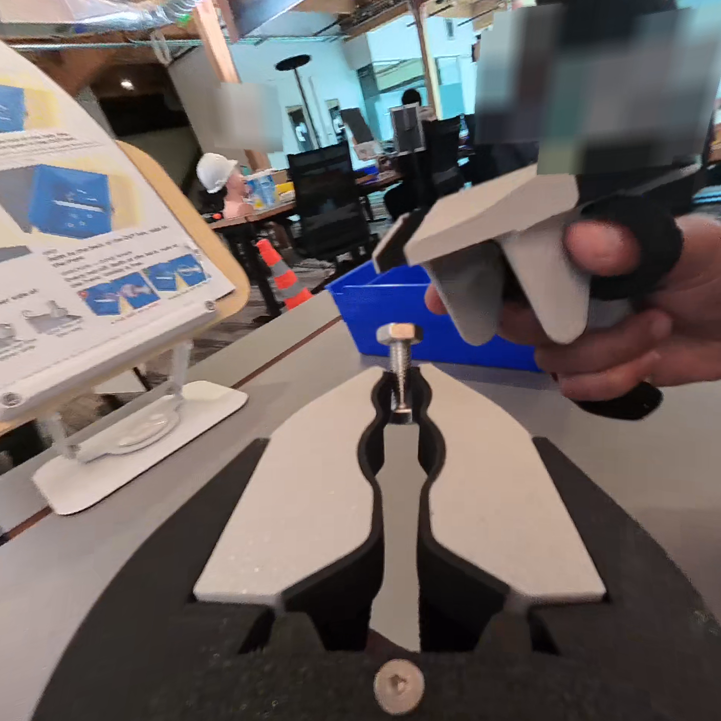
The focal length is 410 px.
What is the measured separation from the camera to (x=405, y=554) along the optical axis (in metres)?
0.267

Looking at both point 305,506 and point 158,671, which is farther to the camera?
point 305,506

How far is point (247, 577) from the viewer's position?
6.5cm

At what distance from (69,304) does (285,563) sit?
1.485 ft

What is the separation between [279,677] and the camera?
4.8 centimetres

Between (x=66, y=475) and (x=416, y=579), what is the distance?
451 mm

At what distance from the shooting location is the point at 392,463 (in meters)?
0.357

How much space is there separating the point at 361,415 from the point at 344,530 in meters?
0.035

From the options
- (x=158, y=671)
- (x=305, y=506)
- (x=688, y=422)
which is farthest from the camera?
(x=688, y=422)

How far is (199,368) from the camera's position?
0.717m

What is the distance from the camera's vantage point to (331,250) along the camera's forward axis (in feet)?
10.252

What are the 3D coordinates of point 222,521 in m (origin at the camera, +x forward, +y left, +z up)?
(0.076, 0.024, -0.029)

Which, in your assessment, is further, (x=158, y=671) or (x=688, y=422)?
(x=688, y=422)

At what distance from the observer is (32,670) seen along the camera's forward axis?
281 mm

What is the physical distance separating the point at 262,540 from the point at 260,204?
3253mm

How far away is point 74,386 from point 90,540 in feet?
0.458

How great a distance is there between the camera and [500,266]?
0.179 metres

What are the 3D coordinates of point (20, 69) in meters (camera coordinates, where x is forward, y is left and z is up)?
(0.529, 0.362, 0.312)

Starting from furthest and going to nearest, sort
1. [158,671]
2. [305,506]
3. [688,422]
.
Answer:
[688,422] → [305,506] → [158,671]

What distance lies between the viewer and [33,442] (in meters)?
1.883

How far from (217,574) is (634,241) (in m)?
0.151

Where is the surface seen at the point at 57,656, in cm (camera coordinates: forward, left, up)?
(28.5, 20.2, -20.0)

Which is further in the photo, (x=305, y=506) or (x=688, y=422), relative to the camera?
(x=688, y=422)
